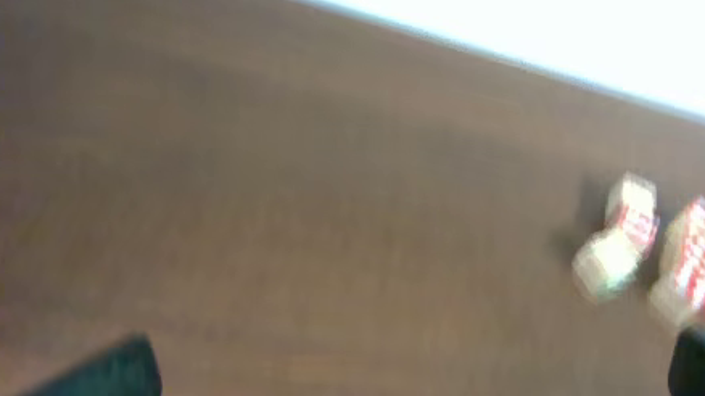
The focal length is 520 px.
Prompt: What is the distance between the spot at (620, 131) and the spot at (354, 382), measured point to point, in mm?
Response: About 396 millimeters apart.

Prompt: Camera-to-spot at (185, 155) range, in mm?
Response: 393 millimeters or so.

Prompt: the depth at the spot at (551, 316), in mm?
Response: It's 368 millimeters away.

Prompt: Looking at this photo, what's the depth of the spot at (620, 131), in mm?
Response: Somewhere near 525 millimeters.

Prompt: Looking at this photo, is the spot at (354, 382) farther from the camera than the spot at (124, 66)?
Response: no

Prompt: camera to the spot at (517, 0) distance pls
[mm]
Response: Somewhere near 548 millimeters.

